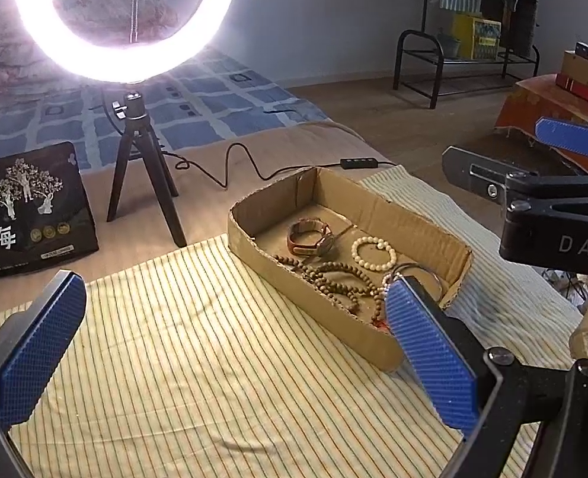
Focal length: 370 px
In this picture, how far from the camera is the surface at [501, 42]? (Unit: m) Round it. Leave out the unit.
2.01
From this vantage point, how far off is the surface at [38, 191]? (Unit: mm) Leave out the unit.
366
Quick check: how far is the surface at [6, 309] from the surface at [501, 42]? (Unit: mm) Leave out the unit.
2851
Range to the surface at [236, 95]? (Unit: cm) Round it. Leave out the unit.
93
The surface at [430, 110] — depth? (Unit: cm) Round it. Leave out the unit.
179
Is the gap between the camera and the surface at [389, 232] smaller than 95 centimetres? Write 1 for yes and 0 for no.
1
